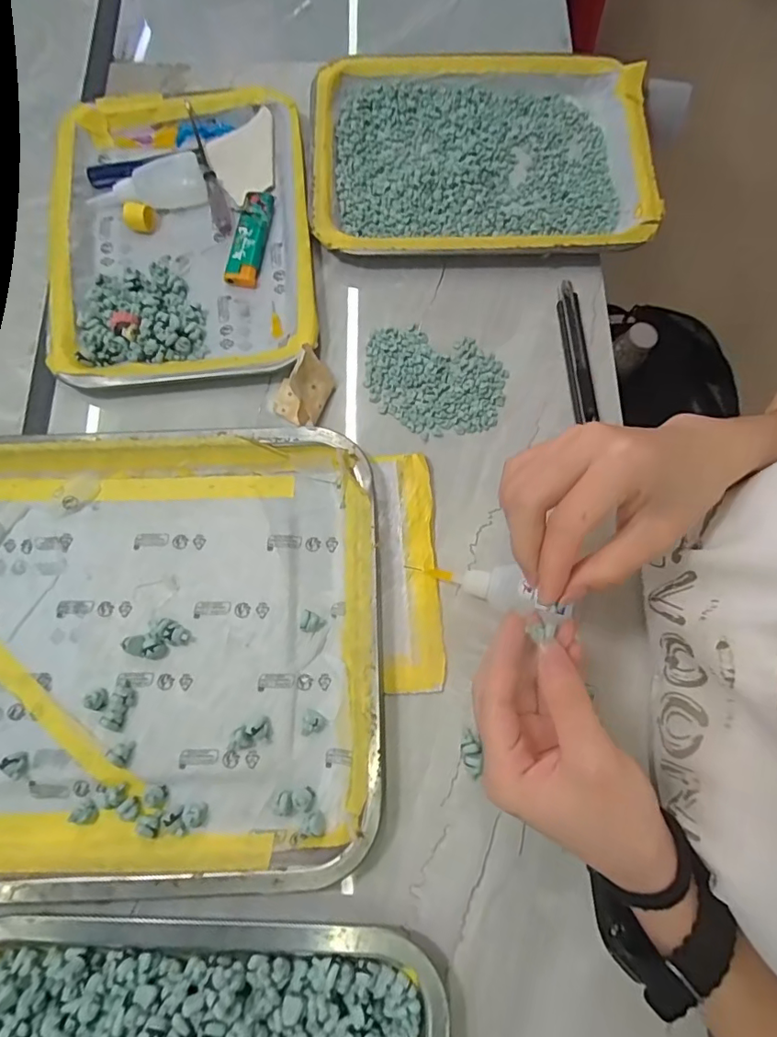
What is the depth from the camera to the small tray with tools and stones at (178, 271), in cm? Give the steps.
Edges: (178, 95), (178, 382)
True size across the line of sight: about 22.6 cm
Apparent size = 382 - 95 = 287 px
Focal length: about 520 px
Distance from the camera = focal length * true size / apparent size = 520 * 22.6 / 287 = 40.9 cm
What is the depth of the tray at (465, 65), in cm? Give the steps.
Edges: (311, 156), (652, 152)
True size across the line of sight: about 27.0 cm
Apparent size = sqrt((652 - 311)^2 + (156 - 152)^2) = 341 px
Distance from the camera = focal length * true size / apparent size = 520 * 27.0 / 341 = 41.2 cm
